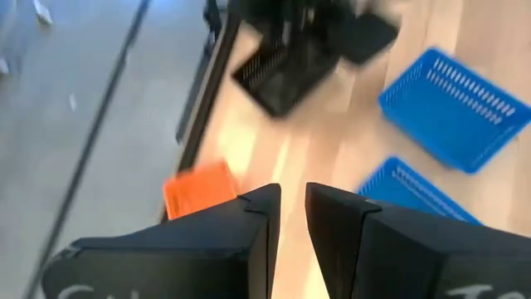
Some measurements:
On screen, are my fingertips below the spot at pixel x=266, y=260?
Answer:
no
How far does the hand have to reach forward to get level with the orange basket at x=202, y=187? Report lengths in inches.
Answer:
approximately 11.8in
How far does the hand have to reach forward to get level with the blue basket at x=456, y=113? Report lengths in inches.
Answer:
approximately 11.8in
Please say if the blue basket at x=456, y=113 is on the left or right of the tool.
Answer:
right
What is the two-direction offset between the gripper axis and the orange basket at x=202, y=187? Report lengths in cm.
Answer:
12.0cm left; 15.0cm down
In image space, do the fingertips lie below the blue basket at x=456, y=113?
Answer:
yes
